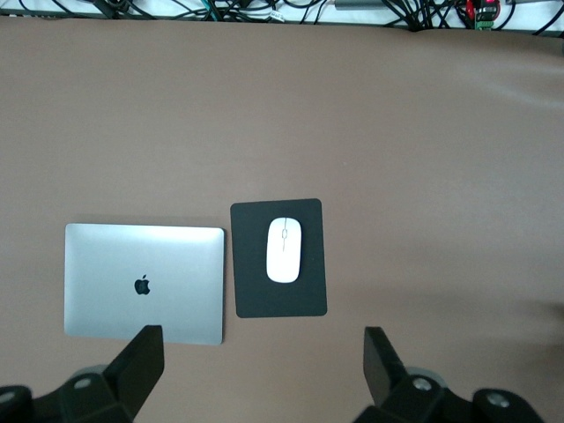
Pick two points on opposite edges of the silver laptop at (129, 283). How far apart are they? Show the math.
True span ≈ 30.5 cm
Opposite edges: (64, 281), (223, 286)
Span in pixels = √((223 - 64)² + (286 - 281)²) = 159 px
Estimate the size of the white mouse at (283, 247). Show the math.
True span ≈ 11.2 cm
Opposite edges: (282, 282), (285, 218)
Span in pixels = √((285 - 282)² + (282 - 218)²) = 64 px
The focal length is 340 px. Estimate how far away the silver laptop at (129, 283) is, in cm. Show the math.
Depth = focal length · true span / span in pixels = 340 · 30.5 / 159 = 65.2 cm
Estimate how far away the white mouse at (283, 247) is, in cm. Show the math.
Depth = focal length · true span / span in pixels = 340 · 11.2 / 64 = 59.5 cm
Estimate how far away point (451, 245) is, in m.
0.589
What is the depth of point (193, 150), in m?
0.623
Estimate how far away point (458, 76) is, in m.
0.587
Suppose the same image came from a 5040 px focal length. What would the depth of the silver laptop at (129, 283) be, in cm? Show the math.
Depth = focal length · true span / span in pixels = 5040 · 30.5 / 159 = 966.8 cm
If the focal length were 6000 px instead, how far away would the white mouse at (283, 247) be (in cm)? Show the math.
Depth = focal length · true span / span in pixels = 6000 · 11.2 / 64 = 1050.0 cm
